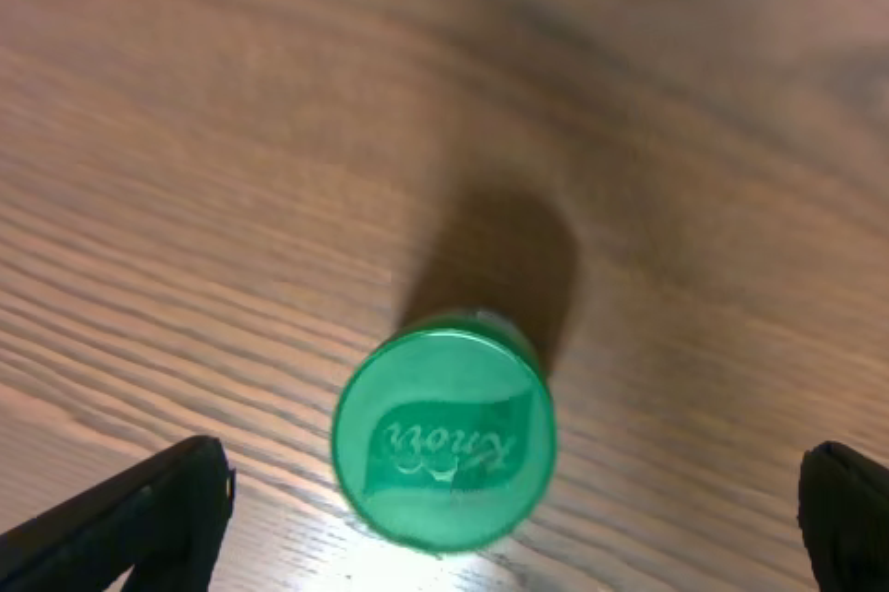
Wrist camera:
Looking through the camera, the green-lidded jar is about seven inches away.
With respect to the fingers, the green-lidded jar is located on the left.
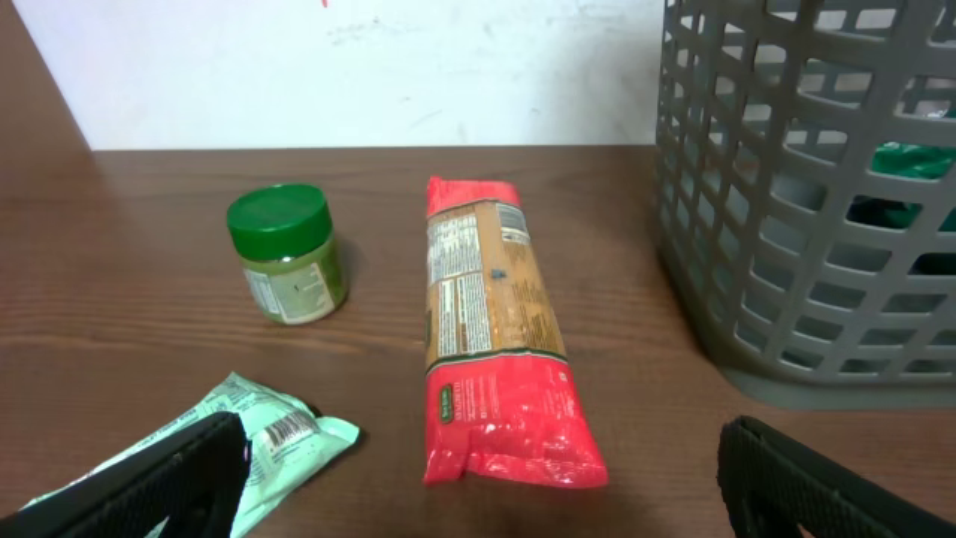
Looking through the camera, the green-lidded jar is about twelve inches away.
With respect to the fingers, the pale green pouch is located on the left.
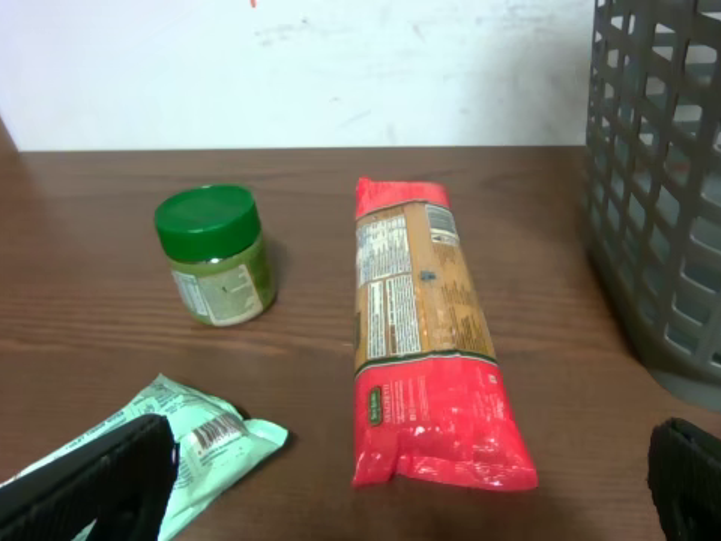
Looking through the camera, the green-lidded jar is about thirteen inches away.
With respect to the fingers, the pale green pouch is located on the left.
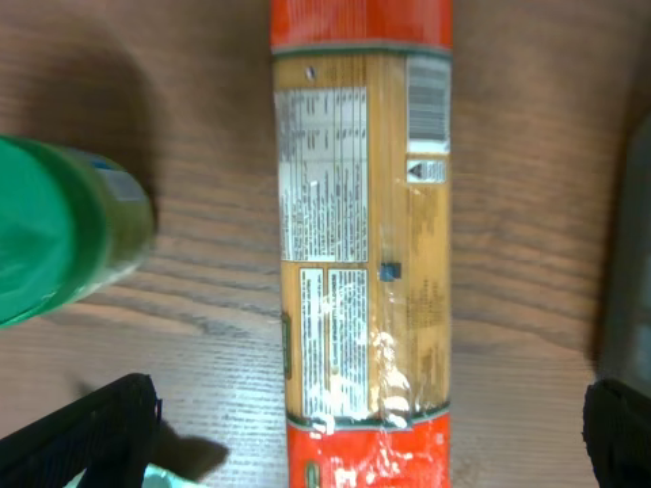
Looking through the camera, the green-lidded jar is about six inches away.
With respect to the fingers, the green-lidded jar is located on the left.
